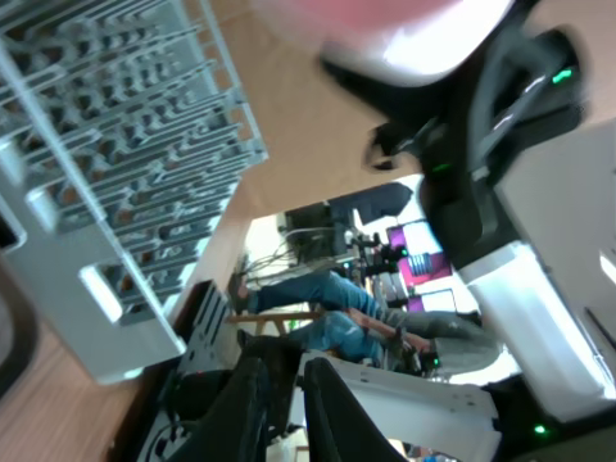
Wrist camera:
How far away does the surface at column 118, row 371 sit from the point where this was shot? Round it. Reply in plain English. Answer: Approximately 37 cm.
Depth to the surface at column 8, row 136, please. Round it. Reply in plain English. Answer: The camera is 27 cm from the surface at column 8, row 136.
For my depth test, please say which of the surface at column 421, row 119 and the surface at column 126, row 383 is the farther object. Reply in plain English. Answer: Probably the surface at column 126, row 383.
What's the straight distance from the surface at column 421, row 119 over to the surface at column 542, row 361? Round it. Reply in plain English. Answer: About 24 cm.
